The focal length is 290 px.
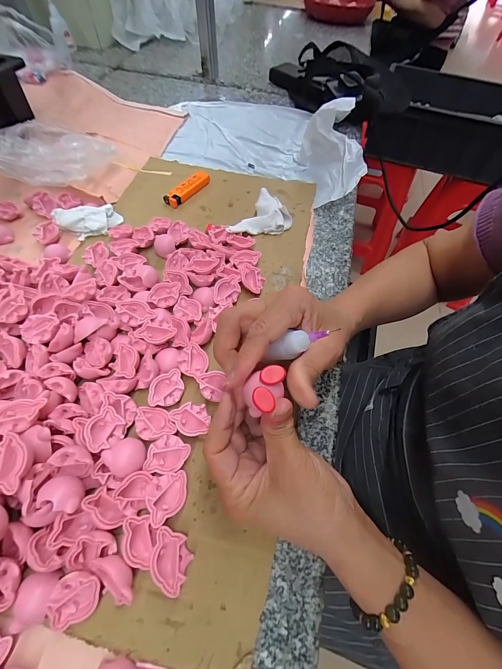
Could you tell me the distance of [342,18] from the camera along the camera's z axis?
985mm

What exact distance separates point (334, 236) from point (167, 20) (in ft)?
2.740

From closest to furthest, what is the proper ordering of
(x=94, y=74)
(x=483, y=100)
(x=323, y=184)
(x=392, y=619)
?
(x=392, y=619)
(x=323, y=184)
(x=94, y=74)
(x=483, y=100)

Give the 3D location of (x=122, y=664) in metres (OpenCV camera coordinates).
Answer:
(-0.078, 0.200, 0.185)

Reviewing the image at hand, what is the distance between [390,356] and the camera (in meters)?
0.431

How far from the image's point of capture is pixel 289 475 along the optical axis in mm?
185

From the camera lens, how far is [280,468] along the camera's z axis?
0.190 meters

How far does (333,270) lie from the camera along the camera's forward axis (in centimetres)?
37.4

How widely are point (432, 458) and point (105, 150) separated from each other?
0.525 m

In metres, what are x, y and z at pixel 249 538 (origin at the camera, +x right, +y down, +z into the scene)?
(-0.001, 0.153, 0.223)

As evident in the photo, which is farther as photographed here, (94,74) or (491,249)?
(94,74)

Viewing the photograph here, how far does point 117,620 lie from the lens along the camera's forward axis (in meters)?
0.196

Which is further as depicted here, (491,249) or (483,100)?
(483,100)

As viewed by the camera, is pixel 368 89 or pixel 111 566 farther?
pixel 368 89

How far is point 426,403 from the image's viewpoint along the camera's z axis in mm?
259

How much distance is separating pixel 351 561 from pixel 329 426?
10.4 cm

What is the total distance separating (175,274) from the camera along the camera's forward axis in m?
0.331

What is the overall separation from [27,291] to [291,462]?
322 millimetres

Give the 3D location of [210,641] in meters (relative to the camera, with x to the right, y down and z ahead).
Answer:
(-0.026, 0.196, 0.193)

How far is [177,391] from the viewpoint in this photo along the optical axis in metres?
0.269

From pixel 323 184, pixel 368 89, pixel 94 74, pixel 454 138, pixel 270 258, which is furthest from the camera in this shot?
pixel 454 138

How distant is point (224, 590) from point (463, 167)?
1266 mm

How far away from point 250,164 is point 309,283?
0.267m
